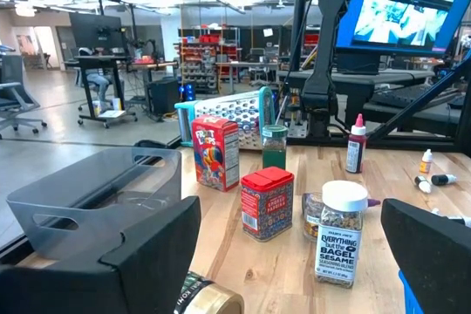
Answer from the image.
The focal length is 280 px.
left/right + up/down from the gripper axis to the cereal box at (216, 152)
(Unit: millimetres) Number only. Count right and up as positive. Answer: [-103, -108]
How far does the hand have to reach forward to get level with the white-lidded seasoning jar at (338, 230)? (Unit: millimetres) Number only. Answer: 163
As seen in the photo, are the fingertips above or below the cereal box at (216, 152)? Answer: Below
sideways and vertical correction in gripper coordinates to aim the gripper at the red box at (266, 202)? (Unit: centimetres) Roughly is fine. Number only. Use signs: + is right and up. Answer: [-1, -13]
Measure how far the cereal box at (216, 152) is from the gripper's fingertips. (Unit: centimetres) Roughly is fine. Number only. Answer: 42
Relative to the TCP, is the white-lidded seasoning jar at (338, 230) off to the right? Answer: Yes
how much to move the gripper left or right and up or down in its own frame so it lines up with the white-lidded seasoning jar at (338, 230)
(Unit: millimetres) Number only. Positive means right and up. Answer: [67, -119]
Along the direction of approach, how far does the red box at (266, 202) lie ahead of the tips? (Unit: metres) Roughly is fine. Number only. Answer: 0.24
